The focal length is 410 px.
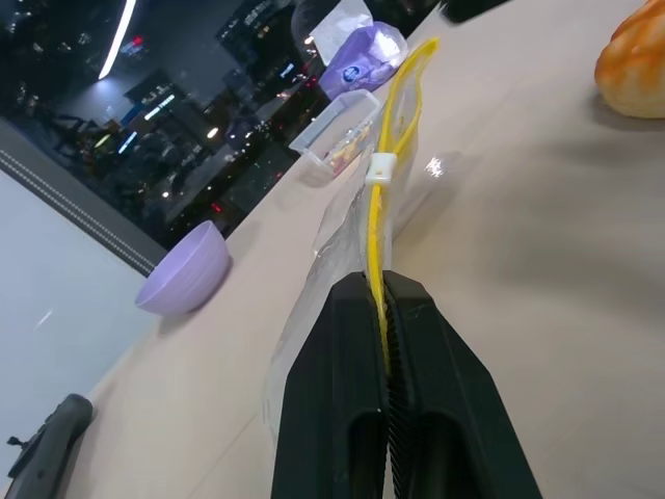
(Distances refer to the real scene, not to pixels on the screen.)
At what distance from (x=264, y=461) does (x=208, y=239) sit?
29.5 cm

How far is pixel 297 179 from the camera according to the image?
58.3cm

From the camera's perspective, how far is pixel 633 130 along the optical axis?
20.4cm

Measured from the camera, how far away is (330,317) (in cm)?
7.6

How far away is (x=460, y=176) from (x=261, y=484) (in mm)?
220

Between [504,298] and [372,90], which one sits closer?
[504,298]

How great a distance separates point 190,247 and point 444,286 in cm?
40.4

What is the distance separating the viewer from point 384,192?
106 mm

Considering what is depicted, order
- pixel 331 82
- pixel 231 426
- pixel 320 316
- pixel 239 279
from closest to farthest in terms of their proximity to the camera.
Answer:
pixel 320 316 < pixel 231 426 < pixel 239 279 < pixel 331 82

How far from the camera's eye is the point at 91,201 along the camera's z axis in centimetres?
64.6

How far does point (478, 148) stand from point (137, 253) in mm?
615

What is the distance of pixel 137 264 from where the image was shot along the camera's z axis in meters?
0.709

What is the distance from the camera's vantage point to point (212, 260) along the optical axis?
1.545 feet

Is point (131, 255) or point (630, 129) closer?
point (630, 129)

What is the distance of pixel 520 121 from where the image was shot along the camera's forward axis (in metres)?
0.274

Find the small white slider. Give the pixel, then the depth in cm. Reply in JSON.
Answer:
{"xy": [381, 167], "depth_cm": 10.6}

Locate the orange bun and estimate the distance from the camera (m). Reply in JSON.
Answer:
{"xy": [636, 64], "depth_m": 0.188}

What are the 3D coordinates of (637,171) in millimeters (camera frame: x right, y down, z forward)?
(135, -37, 185)

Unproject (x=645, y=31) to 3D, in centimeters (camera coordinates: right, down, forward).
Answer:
(13.8, -9.8, 18.4)
